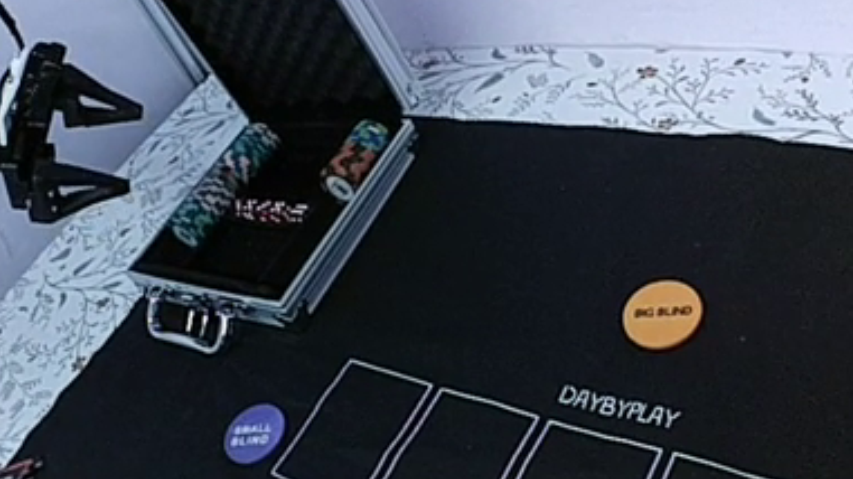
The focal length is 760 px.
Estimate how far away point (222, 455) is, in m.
0.502
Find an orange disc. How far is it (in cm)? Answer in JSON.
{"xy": [666, 310], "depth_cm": 42.5}
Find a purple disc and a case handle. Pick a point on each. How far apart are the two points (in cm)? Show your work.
Purple disc: at (258, 428), depth ≈ 50.4 cm
Case handle: at (198, 314), depth ≈ 60.6 cm
Difference in the image plane ≈ 9.2 cm
Depth difference = 60.6 − 50.4 = 10.2 cm
Distance = √(difference in the image plane² + depth difference²) = √(9.2² + 10.2²) = 13.7 cm
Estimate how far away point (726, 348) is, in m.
0.390
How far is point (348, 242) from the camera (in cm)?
59.0
